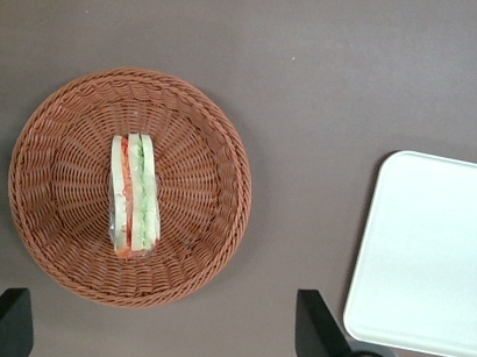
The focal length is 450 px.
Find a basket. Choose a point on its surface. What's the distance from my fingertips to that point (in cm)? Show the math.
Where the fingertips would meet: pixel (167, 295), depth ≈ 16.3 cm
Basket: pixel (58, 180), depth ≈ 58.7 cm
Ahead = object depth - fingertip depth = 58.7 - 16.3 = 42.4 cm
Right of the fingertips ≈ -17.3 cm
Down from the fingertips ≈ -1.4 cm
Distance = sqrt(ahead^2 + right^2 + down^2) = sqrt(42.4^2 + (-17.3)^2 + (-1.4)^2) = 45.8 cm
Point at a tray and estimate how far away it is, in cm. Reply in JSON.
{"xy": [465, 262], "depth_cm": 59.8}
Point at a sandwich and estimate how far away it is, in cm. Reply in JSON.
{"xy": [134, 194], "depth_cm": 50.7}
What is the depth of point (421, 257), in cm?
59.8
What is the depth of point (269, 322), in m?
0.62
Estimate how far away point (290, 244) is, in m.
0.60
